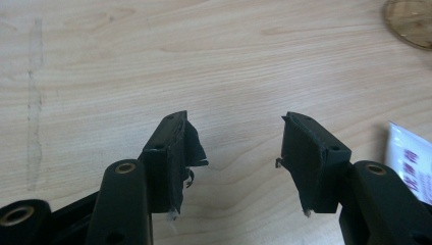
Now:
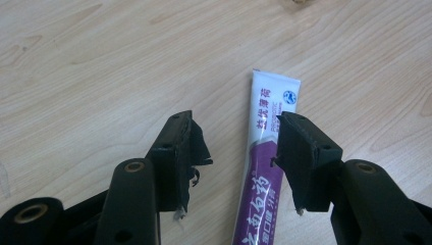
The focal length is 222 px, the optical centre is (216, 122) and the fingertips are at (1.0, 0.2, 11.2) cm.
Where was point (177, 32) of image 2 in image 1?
[293, 51]
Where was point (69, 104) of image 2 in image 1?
[145, 94]
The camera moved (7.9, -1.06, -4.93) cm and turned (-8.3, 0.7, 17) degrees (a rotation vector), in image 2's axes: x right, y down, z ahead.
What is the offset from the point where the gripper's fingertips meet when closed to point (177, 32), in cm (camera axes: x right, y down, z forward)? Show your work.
In image 1: (293, 51)
Lens distortion: small
Without the rotation = (293, 51) rotated by (8.3, -0.7, -17) degrees = (265, -7)
Disparity in x = 265 − 177 = 88 px
Pixels from centre = 265 − 216 = 49 px
Depth = (focal length × move right − pixels from centre × move ahead) ÷ disparity = (222 × 7.9 − 49 × (-4.93)) ÷ 88 = (1753.8 − (-241.57)) ÷ 88 = 1995.37 ÷ 88 = 22.7 cm
Right of the camera ≈ -3.9 cm
Down from the camera ≈ -9.3 cm
Offset = (right, down, depth) − fingertips = (-3.9, -9.3, 22.7) − (1.0, 0.2, 11.2) = (-4.9, -9.5, 11.5) cm
Would closing now pinch that exact spot? no
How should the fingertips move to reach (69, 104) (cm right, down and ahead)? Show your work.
In image 1: (145, 94)
Lens distortion: small
Without the rotation = (145, 94) rotated by (8.3, -0.7, -17) degrees = (130, 84)
Disparity in x = 130 − 69 = 61 px
Pixels from centre = 130 − 216 = -86 px
Depth = (focal length × move right − pixels from centre × move ahead) ÷ disparity = (222 × 7.9 − (-86) × (-4.93)) ÷ 61 = (1753.8 − 423.98) ÷ 61 = 1329.82 ÷ 61 = 21.8 cm
Right of the camera = (x − centre x) × depth ÷ focal length = (69 − 216) × 21.8 ÷ 222 = -14.4 cm
Down from the camera = (y − centre y) × depth ÷ focal length = (104 − 122) × 21.8 ÷ 222 = -1.8 cm
Offset = (right, down, depth) − fingertips = (-14.4, -1.8, 21.8) − (1.0, 0.2, 11.2) = (-15.4, -2.0, 10.6) cm
Would closing now pinch that exact spot? no
